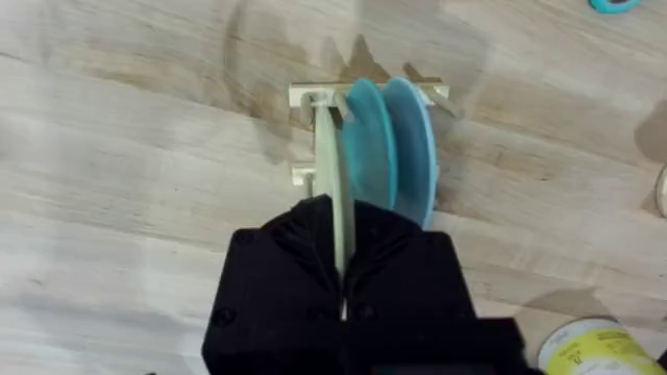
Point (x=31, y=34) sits 10.8 inches from the camera.
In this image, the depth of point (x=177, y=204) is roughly 13.4 inches.
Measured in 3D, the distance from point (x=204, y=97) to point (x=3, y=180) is 7.4 inches.
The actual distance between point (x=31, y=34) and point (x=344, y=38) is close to 8.9 inches.
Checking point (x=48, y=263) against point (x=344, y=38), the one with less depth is point (x=344, y=38).
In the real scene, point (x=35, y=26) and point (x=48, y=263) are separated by 8.3 inches, point to point.
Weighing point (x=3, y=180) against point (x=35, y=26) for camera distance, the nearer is point (x=35, y=26).
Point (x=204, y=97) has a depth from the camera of 11.9 inches.
